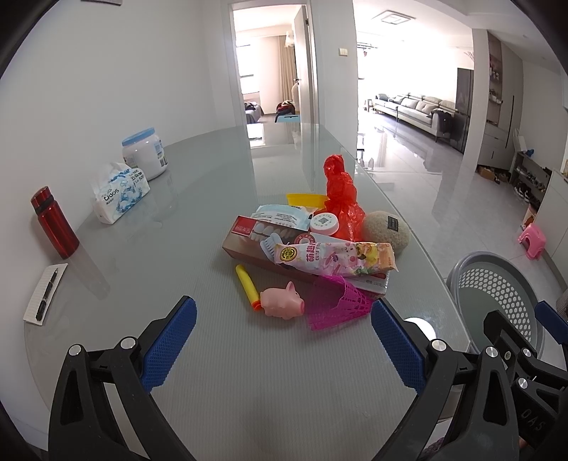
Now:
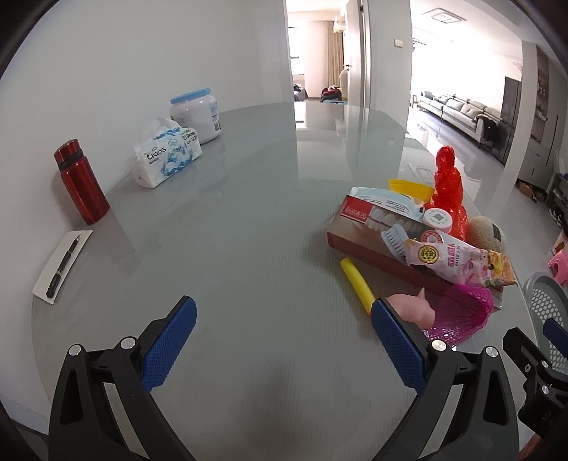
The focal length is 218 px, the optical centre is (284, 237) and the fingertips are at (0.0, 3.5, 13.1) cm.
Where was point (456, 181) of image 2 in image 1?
[341, 185]
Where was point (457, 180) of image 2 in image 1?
[341, 184]
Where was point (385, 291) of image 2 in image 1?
[264, 287]
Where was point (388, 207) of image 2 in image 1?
[275, 219]
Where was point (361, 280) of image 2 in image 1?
[248, 280]
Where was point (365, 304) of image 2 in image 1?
[250, 298]
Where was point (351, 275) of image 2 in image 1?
[241, 277]
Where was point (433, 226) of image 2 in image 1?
[313, 229]
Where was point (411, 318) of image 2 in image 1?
[277, 306]
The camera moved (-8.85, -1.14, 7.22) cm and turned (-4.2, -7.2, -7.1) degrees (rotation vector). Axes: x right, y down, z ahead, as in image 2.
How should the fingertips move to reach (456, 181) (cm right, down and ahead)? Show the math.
Same point in image 1: (341, 185)
Lens distortion: too large to triangulate
Depth by eye ~ 20.6 cm
Right of the camera ~ 21.9 cm
Down from the camera ~ -7.1 cm
Offset = (right, down, depth) - fingertips = (21.9, -7.1, 20.6) - (0.0, 3.5, 13.1) = (21.9, -10.6, 7.5) cm
Would closing now pinch that exact spot? no
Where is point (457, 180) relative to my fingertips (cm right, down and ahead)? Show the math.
Same point in image 1: (341, 184)
Lens distortion: too large to triangulate
Depth by eye ~ 20.5 cm
Right of the camera ~ 21.9 cm
Down from the camera ~ -7.2 cm
Offset = (right, down, depth) - fingertips = (21.9, -7.2, 20.5) - (0.0, 3.5, 13.1) = (21.9, -10.7, 7.4) cm
Would closing now pinch that exact spot? no
